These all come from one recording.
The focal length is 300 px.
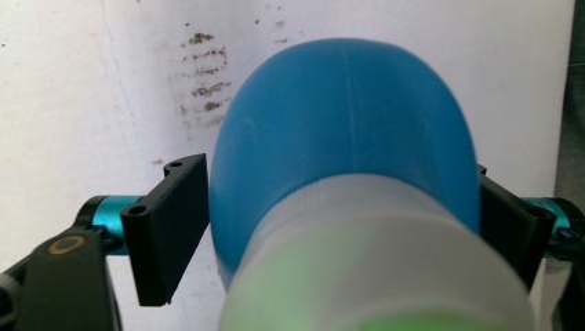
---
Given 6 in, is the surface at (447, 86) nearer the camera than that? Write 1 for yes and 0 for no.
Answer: 0
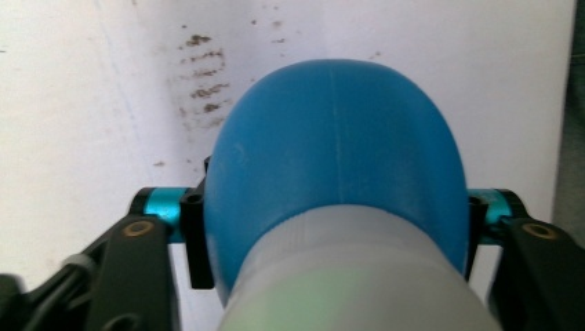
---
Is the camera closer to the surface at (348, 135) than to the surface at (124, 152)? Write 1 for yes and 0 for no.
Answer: 1
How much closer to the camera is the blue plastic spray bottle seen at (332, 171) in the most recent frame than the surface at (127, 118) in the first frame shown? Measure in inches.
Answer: 5.4 in
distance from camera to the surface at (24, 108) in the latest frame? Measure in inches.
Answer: 8.6 in
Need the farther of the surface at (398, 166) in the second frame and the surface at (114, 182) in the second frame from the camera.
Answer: the surface at (114, 182) in the second frame
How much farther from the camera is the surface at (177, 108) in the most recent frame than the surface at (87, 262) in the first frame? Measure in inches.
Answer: 5.9 in
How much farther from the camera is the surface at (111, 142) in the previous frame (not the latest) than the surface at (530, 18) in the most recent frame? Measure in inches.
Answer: 1.5 in
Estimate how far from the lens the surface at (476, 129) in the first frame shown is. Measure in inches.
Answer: 8.1 in
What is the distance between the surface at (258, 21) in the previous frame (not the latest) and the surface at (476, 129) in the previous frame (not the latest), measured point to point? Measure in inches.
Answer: 6.5 in
